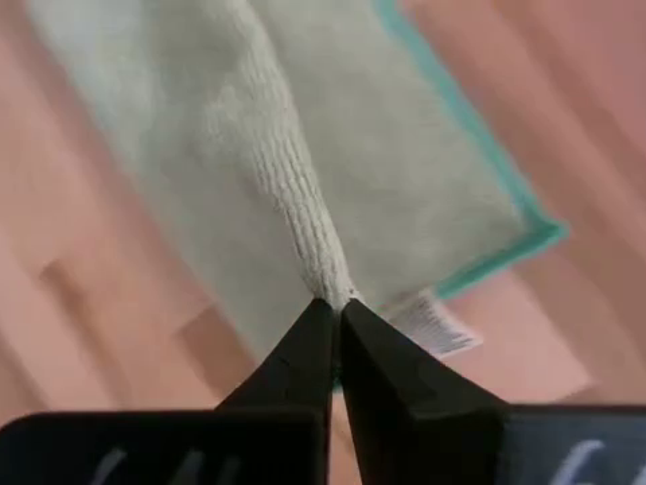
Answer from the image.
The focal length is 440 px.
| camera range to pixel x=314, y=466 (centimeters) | 3.6 |
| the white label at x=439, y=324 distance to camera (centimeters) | 16.5 |
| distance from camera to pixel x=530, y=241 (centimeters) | 15.6 |
